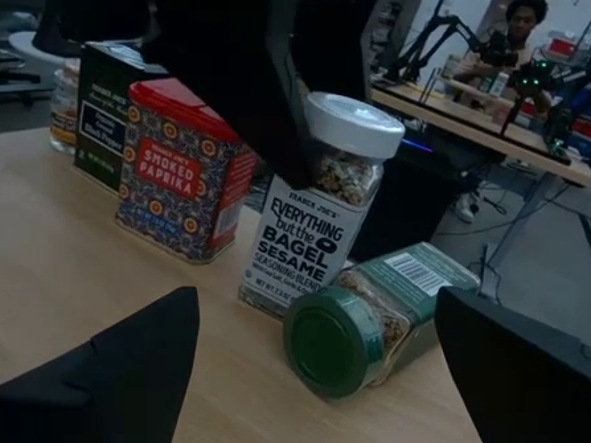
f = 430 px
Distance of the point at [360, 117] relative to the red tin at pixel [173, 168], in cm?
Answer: 10.1 cm
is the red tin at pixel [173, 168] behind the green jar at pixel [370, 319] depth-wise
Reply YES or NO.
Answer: YES
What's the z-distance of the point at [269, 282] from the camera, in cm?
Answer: 21.5 cm
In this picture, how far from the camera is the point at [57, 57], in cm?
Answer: 141.6 cm
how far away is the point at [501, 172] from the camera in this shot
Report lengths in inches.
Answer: 94.9 in
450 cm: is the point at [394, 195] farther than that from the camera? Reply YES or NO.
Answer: NO
